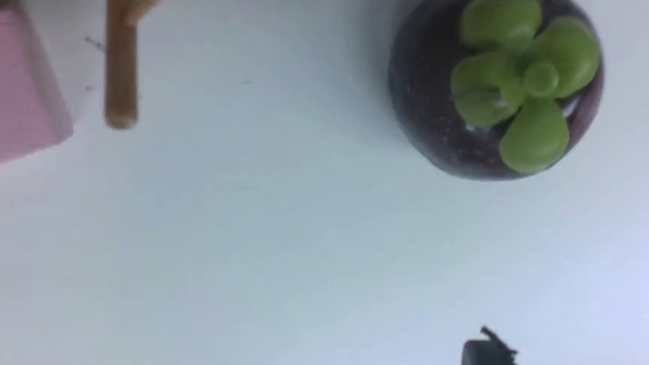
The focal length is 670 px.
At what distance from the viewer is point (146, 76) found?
0.22 metres

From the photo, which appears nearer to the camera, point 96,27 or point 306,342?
point 96,27

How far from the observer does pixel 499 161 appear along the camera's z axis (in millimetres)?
181

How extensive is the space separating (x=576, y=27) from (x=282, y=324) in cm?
13.4

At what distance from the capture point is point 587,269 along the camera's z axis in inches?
10.10

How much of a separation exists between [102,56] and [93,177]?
0.04 metres

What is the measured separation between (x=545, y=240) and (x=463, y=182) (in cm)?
4.0

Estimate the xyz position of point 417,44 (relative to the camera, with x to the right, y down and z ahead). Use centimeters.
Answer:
(2.5, -3.8, 18.7)

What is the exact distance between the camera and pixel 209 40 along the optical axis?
0.22m

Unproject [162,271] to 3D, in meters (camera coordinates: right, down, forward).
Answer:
(-0.054, 0.030, 0.225)

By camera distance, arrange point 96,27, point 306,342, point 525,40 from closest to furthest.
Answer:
point 525,40 < point 96,27 < point 306,342

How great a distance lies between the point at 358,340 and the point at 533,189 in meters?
0.09

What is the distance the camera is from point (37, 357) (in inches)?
8.67

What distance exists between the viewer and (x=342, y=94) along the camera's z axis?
0.23 metres

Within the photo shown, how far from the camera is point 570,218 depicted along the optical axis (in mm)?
253

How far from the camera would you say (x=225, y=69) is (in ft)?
0.73

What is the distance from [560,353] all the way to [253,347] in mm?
119

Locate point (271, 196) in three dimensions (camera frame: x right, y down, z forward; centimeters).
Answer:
(-1.8, 0.5, 23.0)

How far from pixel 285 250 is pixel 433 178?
5.9 cm

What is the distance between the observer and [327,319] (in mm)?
238

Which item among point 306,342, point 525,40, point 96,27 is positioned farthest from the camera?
point 306,342

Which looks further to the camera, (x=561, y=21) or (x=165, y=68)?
(x=165, y=68)

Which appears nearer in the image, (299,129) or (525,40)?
(525,40)
